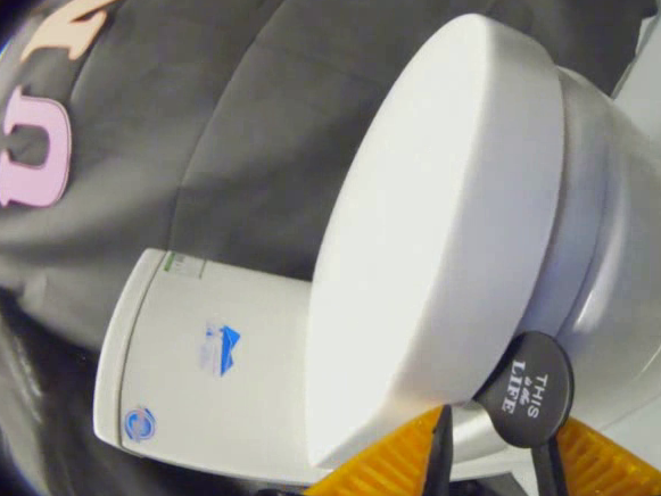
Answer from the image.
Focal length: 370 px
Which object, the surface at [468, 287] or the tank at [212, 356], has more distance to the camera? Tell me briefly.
Looks like the tank at [212, 356].
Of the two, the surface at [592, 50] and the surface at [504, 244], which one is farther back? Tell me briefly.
The surface at [592, 50] is more distant.
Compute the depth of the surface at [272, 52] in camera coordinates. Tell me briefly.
Somewhere near 22.5 inches.
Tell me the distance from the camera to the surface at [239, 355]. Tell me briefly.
Around 17.9 inches.
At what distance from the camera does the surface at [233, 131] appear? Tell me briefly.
24.8 inches from the camera.
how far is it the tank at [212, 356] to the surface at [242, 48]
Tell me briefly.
Best guess: 21.7 inches.
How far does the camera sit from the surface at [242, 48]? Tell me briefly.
It's roughly 22.3 inches from the lens.
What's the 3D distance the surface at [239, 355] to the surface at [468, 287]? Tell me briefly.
My estimate is 16.2 inches.
